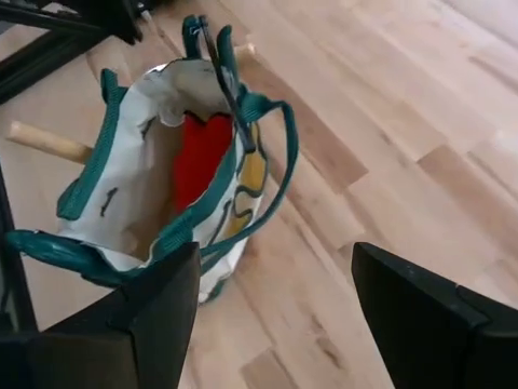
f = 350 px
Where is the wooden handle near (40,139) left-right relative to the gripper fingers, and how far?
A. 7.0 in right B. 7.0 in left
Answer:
B.
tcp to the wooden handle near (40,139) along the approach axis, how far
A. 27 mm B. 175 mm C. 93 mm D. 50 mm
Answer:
B.
